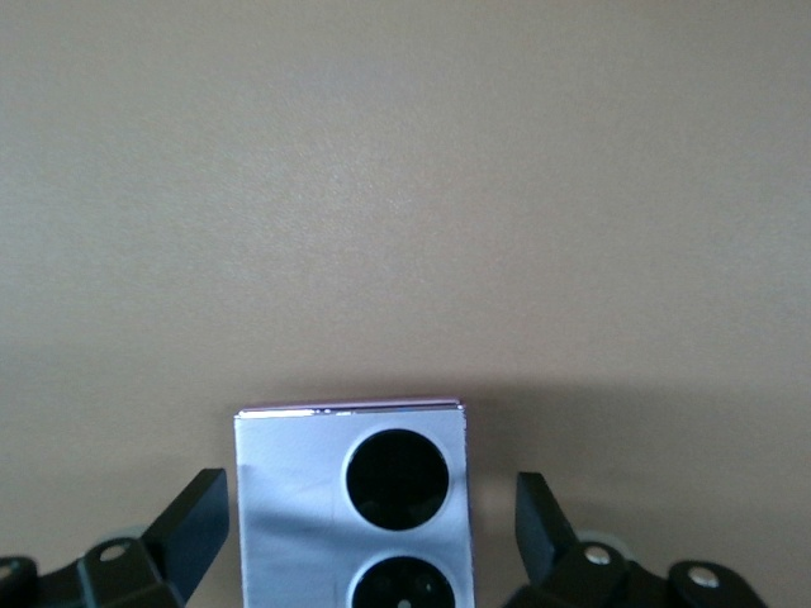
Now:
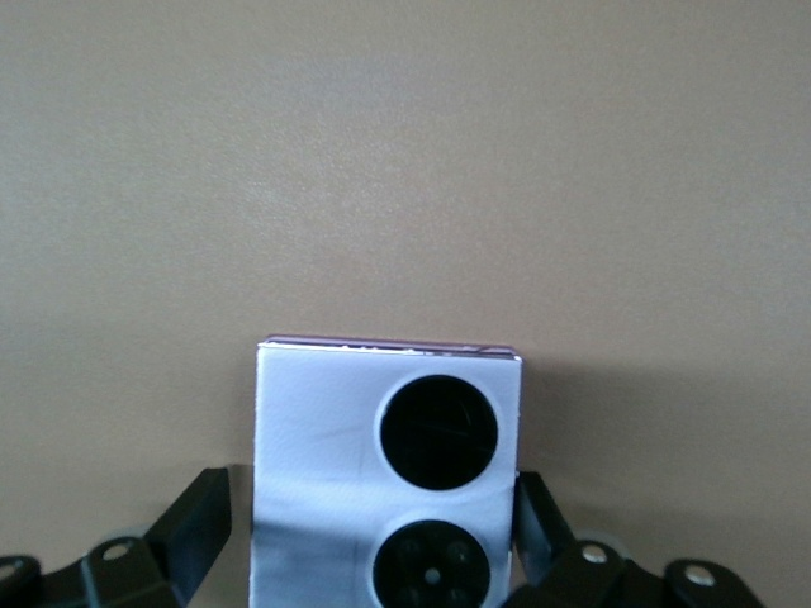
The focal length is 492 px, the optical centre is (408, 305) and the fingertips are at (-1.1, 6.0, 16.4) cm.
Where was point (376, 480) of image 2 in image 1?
[347, 526]
